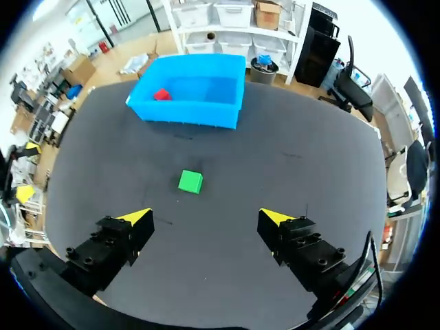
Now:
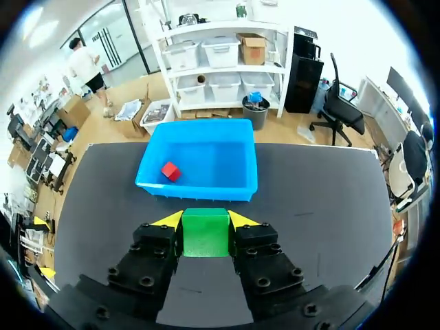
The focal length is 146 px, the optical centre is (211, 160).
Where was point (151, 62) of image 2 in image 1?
[162, 22]
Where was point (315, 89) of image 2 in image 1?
[328, 66]
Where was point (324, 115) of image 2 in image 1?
[333, 93]
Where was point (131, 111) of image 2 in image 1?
[137, 65]
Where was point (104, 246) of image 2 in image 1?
[90, 175]
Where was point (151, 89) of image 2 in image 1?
[160, 45]
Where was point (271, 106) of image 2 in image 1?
[280, 71]
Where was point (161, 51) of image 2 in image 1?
[171, 7]
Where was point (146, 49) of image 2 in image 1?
[158, 9]
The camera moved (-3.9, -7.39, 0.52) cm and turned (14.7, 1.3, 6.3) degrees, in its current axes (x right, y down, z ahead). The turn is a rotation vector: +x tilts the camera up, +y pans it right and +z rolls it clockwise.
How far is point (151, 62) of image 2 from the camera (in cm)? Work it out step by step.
Same point in image 1: (162, 22)
Lens distortion: too large to triangulate
Depth ~ 250.7 cm
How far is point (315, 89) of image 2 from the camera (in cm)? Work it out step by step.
Same point in image 1: (328, 66)
Lens distortion: too large to triangulate
Depth ~ 109.1 cm
